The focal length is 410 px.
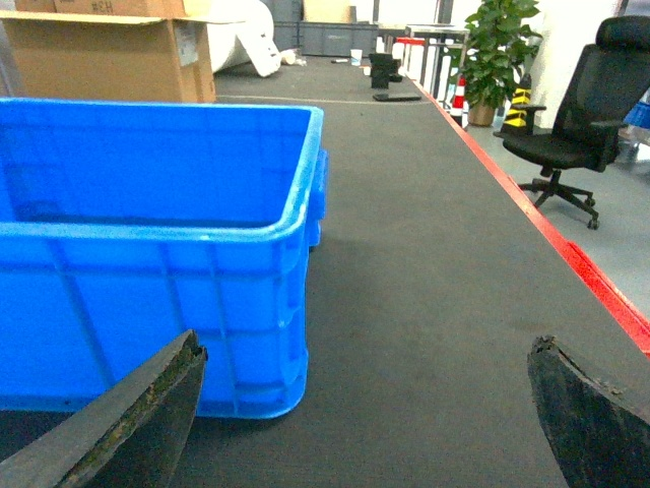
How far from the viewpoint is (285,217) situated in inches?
9.75

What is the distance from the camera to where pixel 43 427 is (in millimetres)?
303

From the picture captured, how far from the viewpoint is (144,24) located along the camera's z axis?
1014 millimetres

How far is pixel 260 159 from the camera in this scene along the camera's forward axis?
0.529 m

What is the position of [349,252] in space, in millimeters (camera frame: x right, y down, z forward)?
(23, 1, 542)

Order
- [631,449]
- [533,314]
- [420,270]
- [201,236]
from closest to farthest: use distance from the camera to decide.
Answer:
[631,449] → [201,236] → [533,314] → [420,270]

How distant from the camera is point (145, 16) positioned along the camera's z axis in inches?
41.10

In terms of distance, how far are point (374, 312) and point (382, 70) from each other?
5.060ft

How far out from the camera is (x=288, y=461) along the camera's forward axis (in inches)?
11.53

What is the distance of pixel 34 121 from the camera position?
1.650 feet

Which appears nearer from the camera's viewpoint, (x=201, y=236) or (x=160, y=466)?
(x=160, y=466)

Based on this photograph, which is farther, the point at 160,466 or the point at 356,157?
the point at 356,157

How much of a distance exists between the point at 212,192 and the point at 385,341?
31.4 centimetres

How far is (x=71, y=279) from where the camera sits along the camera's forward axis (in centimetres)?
24.6

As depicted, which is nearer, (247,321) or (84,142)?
(247,321)

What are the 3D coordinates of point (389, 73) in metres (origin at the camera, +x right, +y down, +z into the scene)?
(0.241, -0.755, 1.717)

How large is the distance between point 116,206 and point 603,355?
2.003 feet

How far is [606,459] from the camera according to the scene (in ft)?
0.247

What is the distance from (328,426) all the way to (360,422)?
0.082 feet

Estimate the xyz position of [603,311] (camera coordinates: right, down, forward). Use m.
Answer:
(0.301, 0.066, 0.449)

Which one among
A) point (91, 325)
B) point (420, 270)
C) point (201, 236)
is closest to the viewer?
point (201, 236)

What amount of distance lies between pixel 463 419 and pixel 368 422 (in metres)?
0.077

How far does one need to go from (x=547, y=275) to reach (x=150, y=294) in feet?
1.516
